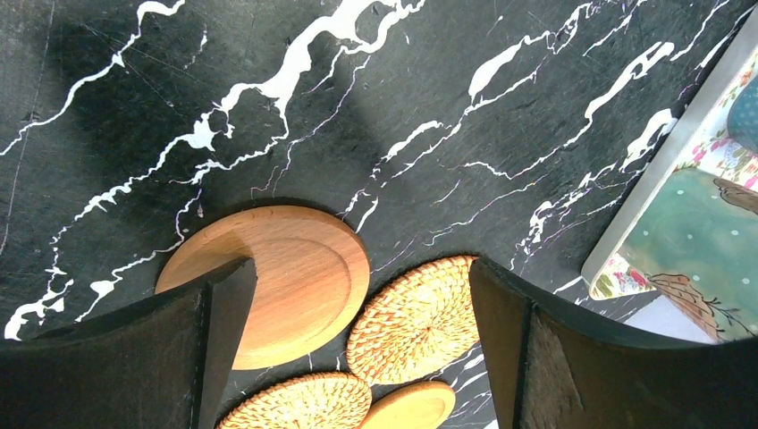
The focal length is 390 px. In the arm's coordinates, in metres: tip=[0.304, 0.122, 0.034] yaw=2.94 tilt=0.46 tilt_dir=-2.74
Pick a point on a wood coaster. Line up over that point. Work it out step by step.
Wood coaster: pixel (304, 246)
Spot straight below the gripper: (344, 238)
Offset right in the picture ≈ -0.016 m
Offset up in the picture ≈ 0.000 m
Picture right, in the arm's axes = (cos(yaw), sin(yaw)) = (cos(2.94), sin(2.94)) = (-0.980, 0.200)
Picture up, in the arm's axes = (-sin(yaw), cos(yaw)) = (-0.200, -0.980)
Move = offset right · picture right + offset up · picture up = -0.016 · (-0.980, 0.200) + 0.000 · (-0.200, -0.980) = (0.016, -0.003) m
Goal = tip + move = (0.304, 0.122) + (0.016, -0.003) = (0.320, 0.119) m
Distance to move = √(0.016² + (-0.003)²) = 0.016 m
Lined up before the move (within 0.02 m)? 0.016 < 0.02, so yes
